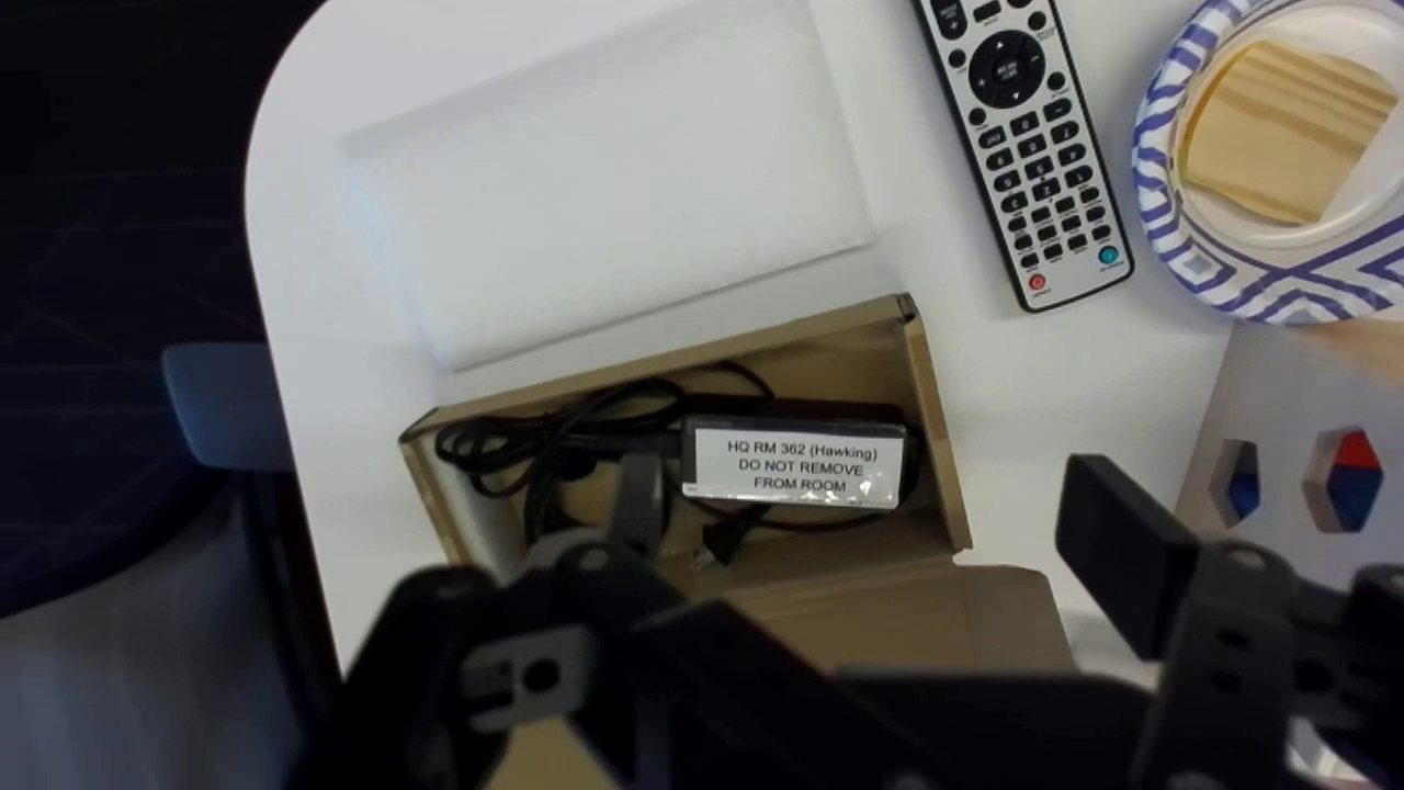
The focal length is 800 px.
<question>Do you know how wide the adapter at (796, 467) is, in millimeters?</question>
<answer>50</answer>
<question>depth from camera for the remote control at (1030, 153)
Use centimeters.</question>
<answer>34.0</answer>
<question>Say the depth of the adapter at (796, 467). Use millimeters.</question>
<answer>384</answer>
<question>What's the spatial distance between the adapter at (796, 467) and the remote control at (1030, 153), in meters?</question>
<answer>0.172</answer>
